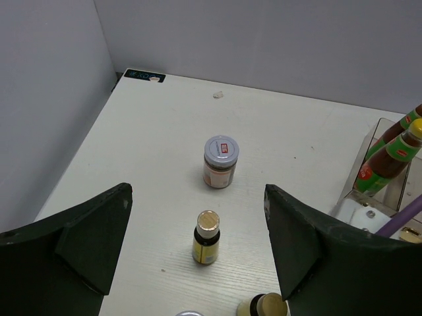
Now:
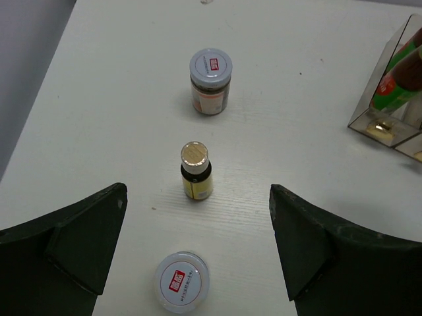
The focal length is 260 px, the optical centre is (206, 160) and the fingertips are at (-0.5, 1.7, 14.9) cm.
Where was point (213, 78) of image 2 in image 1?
[223, 159]
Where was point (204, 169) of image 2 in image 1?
[215, 234]
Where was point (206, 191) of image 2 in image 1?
[213, 256]
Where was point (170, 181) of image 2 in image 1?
[180, 245]
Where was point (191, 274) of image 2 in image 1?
out of view
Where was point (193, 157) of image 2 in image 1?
[207, 223]
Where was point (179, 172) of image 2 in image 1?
[189, 237]
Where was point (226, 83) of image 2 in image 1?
[233, 163]
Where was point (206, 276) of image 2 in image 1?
out of view
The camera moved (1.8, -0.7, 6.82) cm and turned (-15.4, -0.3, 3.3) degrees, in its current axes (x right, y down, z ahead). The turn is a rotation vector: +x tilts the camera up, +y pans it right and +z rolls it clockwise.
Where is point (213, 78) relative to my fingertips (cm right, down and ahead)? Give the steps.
Same point in image 1: (223, 159)
Lens distortion: small
Without the rotation = (223, 159) rotated by (15.4, 0.3, -3.3) degrees = (223, 86)
Shift in x = 223 − 213 = 10 px
Pixels from centre = 223 − 206 = 17 px
Depth = (focal length × move right − pixels from centre × move ahead) / shift = (260 × 1.8 − 17 × 6.82) / 10 = (468 − 115.94) / 10 = 352.06 / 10 = 35.2 cm
Right of the camera = (x − centre x) × depth / focal length = (213 − 206) × 35.2 / 260 = 0.9 cm
Down from the camera = (y − centre y) × depth / focal length = (78 − 160) × 35.2 / 260 = -11.1 cm
From the fingertips = (right, down, depth) − fingertips = (0.9, -11.1, 35.2) − (-0.5, 1.7, 14.9) = (1.4, -12.8, 20.3) cm
Between the fingers? no
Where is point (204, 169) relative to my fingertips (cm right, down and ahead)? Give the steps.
Same point in image 1: (215, 234)
Lens distortion: small
Without the rotation = (215, 234) rotated by (15.4, 0.3, -3.3) degrees = (218, 162)
Shift in x = 218 − 204 = 14 px
Pixels from centre = 218 − 206 = 12 px
Depth = (focal length × move right − pixels from centre × move ahead) / shift = (260 × 1.8 − 12 × 6.82) / 14 = (468 − 81.84) / 14 = 386.16 / 14 = 27.6 cm
Right of the camera = (x − centre x) × depth / focal length = (204 − 206) × 27.6 / 260 = -0.2 cm
Down from the camera = (y − centre y) × depth / focal length = (169 − 160) × 27.6 / 260 = 1.0 cm
From the fingertips = (right, down, depth) − fingertips = (-0.2, 1.0, 27.6) − (-0.5, 1.7, 14.9) = (0.3, -0.7, 12.7) cm
Between the fingers? no
